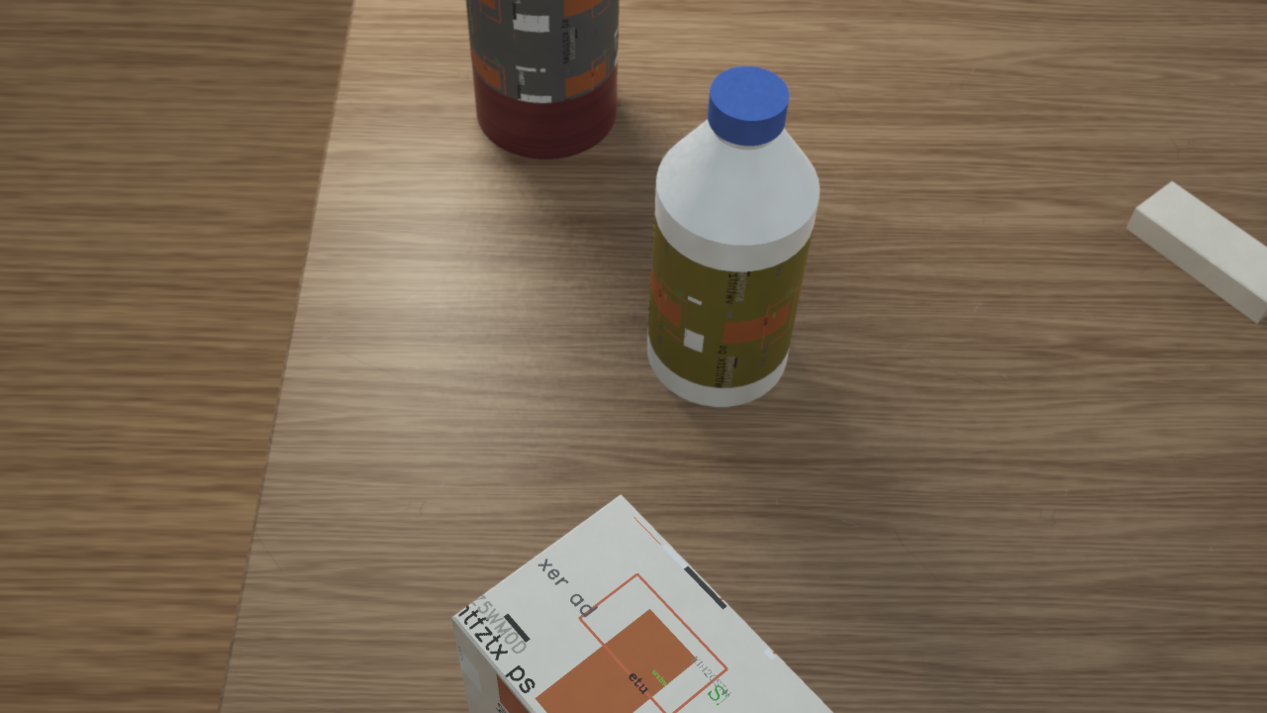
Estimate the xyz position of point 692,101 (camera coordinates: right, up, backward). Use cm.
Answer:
(3.2, 14.0, -73.6)

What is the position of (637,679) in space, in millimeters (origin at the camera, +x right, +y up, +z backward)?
(1, -85, -355)

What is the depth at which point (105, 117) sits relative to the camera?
1.660 meters

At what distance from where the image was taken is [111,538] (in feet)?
4.312

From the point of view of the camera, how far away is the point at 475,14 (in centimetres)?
65.1

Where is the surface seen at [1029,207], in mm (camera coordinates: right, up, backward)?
(205, 77, -695)

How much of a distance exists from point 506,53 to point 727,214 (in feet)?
0.619

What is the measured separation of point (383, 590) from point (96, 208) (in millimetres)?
1173

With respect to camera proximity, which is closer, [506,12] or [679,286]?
[679,286]

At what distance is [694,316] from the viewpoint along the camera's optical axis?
0.568 meters

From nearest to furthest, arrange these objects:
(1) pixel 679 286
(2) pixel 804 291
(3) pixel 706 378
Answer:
(1) pixel 679 286 → (3) pixel 706 378 → (2) pixel 804 291

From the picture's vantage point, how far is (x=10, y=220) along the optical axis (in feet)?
5.105

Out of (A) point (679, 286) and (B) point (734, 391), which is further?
(B) point (734, 391)

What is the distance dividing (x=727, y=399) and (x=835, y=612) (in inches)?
4.35

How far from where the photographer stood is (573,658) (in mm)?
358

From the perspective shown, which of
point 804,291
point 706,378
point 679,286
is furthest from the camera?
point 804,291

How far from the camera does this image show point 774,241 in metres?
0.528

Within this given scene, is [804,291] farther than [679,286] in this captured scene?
Yes

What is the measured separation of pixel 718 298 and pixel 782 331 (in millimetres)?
47

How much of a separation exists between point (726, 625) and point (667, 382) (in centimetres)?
26.1

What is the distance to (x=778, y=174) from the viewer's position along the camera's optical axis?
52.0 cm

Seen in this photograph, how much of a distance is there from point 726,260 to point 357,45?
32.4cm

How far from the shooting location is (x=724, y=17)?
0.779 metres
